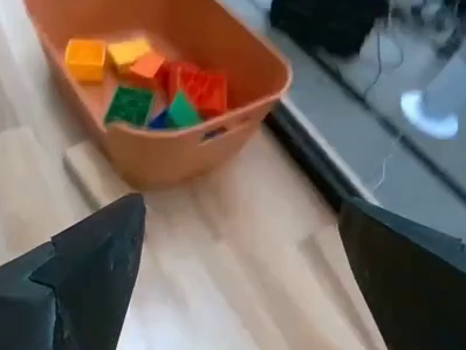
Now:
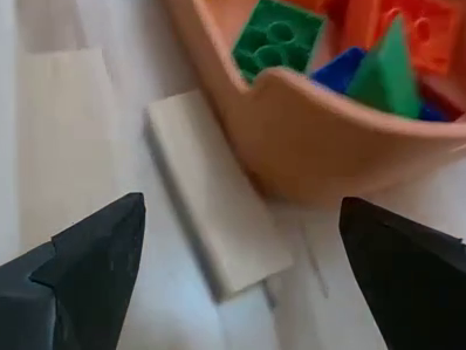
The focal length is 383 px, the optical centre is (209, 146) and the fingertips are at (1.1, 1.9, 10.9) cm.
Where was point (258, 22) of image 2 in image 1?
[118, 99]
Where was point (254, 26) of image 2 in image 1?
[116, 101]
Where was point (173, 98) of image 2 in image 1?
[78, 145]
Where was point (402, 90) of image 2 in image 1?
[188, 122]
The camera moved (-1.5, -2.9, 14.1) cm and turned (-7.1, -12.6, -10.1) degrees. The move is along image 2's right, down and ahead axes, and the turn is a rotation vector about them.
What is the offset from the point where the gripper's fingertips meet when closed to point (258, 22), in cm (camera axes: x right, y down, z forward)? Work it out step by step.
Match in image 1: (118, 99)
Lens distortion: small
With the camera's turn undone = (118, 99) rotated by (7.1, 12.6, 10.1) degrees = (216, 44)
Shift in x = 216 - 258 = -42 px
Pixels from centre = 216 - 209 = 7 px
Depth = (focal length * move right - pixels from centre * move ahead) / shift = (383 * (-1.5) - 7 * 14.1) / (-42) = (-574.5 - 98.7) / (-42) = -673.2 / (-42) = 16.0 cm
Right of the camera = (x - centre x) * depth / focal length = (258 - 209) * 16.0 / 383 = 2.0 cm
Down from the camera = (y - centre y) * depth / focal length = (22 - 146) * 16.0 / 383 = -5.2 cm
From the fingertips = (right, down, depth) - fingertips = (2.0, -5.2, 16.0) - (1.1, 1.9, 10.9) = (0.9, -7.1, 5.1) cm
Between the fingers? no
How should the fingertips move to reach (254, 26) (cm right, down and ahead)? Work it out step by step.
Match in image 1: (116, 101)
Lens distortion: small
With the camera's turn undone = (116, 101) rotated by (7.1, 12.6, 10.1) degrees = (214, 45)
Shift in x = 214 - 254 = -40 px
Pixels from centre = 214 - 209 = 5 px
Depth = (focal length * move right - pixels from centre * move ahead) / shift = (383 * (-1.5) - 5 * 14.1) / (-40) = (-574.5 - 70.5) / (-40) = -645 / (-40) = 16.1 cm
Right of the camera = (x - centre x) * depth / focal length = (254 - 209) * 16.1 / 383 = 1.9 cm
Down from the camera = (y - centre y) * depth / focal length = (26 - 146) * 16.1 / 383 = -5.0 cm
From the fingertips = (right, down, depth) - fingertips = (1.9, -5.0, 16.1) - (1.1, 1.9, 10.9) = (0.8, -6.9, 5.2) cm
Between the fingers? no
